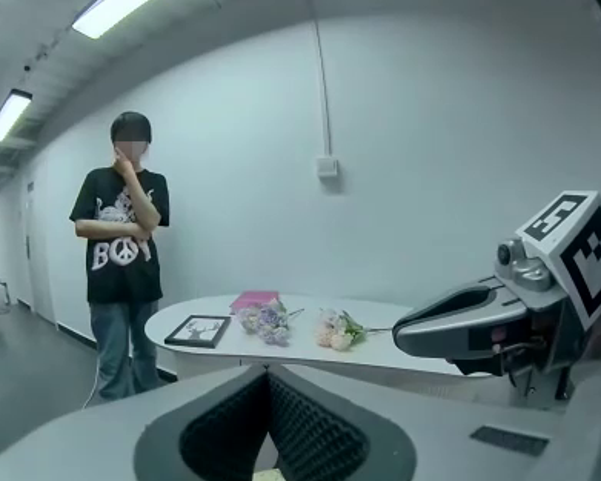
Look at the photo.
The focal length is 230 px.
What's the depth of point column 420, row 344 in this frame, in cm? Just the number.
15.7

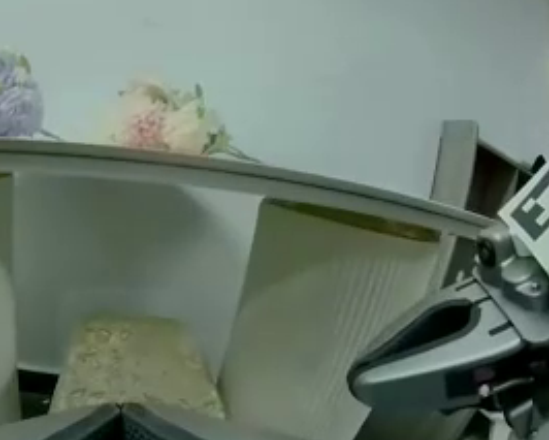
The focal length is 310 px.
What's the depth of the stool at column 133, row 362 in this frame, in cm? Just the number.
43.2

